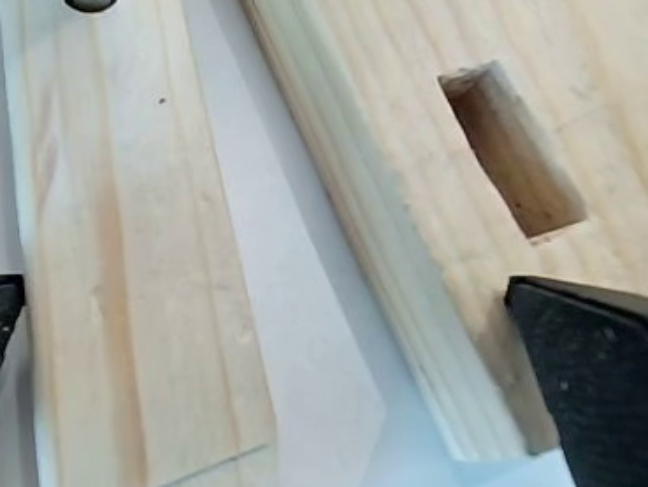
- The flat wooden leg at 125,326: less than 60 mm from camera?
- nope
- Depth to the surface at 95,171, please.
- about 91 mm
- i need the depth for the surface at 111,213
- about 89 mm
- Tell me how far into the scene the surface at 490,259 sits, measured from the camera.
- about 101 mm
